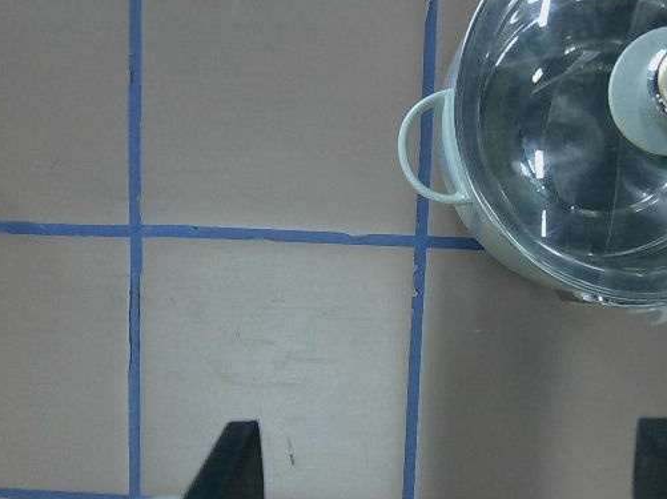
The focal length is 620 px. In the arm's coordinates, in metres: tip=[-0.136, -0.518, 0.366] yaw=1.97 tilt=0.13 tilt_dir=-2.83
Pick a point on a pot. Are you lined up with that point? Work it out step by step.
Pot: at (626, 111)
Spot straight below the gripper: (421, 300)
Error right in the picture ≈ 0.109 m
Error up in the picture ≈ 0.118 m
Picture right, in the arm's axes = (cos(yaw), sin(yaw)) = (cos(1.97), sin(1.97)) = (-0.389, 0.921)
Picture up, in the arm's axes = (-sin(yaw), cos(yaw)) = (-0.921, -0.389)
Move = error right × picture right + error up × picture up = 0.109 × (-0.389, 0.921) + 0.118 × (-0.921, -0.389) = (-0.151, 0.054) m
Target = tip + move = (-0.136, -0.518) + (-0.151, 0.054) = (-0.287, -0.464) m
Length of the move = √((-0.151)² + 0.054²) = 0.160 m
Lined up (within 0.02 m)? 0.160 ≥ 0.02, so no
